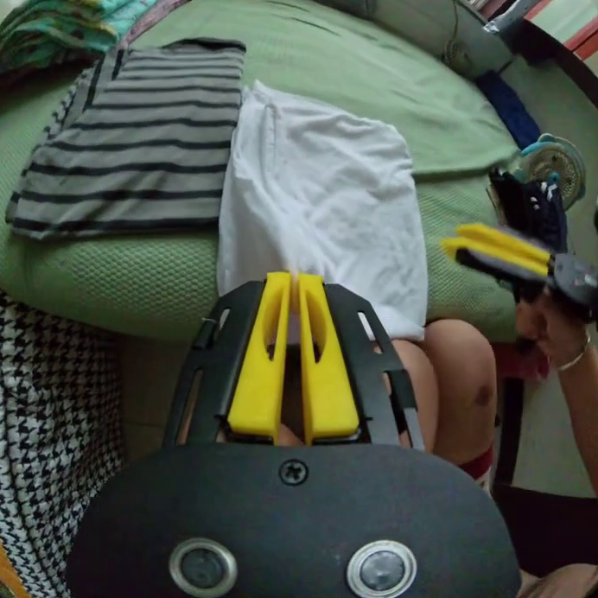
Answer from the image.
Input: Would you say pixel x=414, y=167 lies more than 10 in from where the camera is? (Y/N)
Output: Y
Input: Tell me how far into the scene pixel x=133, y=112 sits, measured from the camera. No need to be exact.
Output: 9 in
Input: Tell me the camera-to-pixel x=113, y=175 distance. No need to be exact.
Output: 9 in
